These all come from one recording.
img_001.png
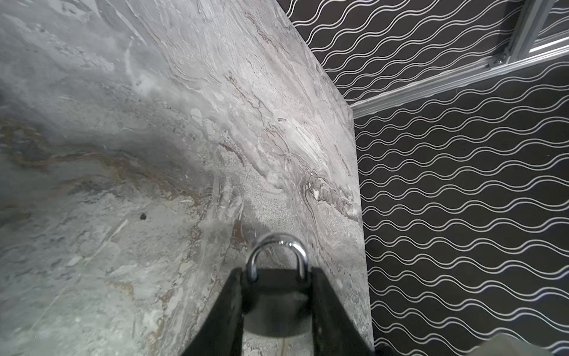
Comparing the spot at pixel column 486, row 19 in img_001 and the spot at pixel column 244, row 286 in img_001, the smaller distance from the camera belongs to the spot at pixel column 244, row 286 in img_001.
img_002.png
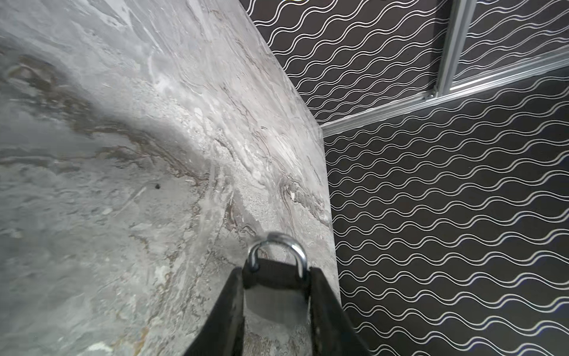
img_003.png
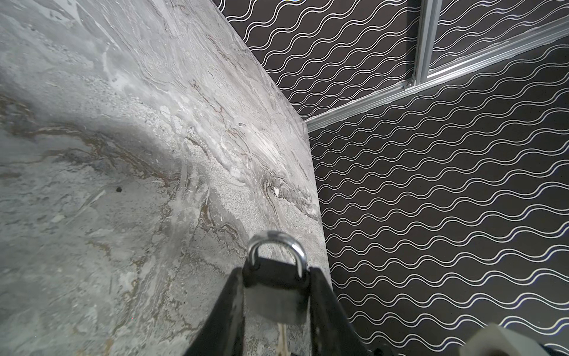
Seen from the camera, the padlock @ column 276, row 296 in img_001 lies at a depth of 8 centimetres.
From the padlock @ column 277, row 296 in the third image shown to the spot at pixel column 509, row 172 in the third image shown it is 71 centimetres.
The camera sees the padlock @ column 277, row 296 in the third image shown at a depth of 9 centimetres.
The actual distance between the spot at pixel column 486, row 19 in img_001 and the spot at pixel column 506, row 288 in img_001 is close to 54 centimetres.
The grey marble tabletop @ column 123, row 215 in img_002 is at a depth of 15 centimetres.
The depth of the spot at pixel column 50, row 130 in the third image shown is 14 centimetres.
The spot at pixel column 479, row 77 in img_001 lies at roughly 54 centimetres from the camera.
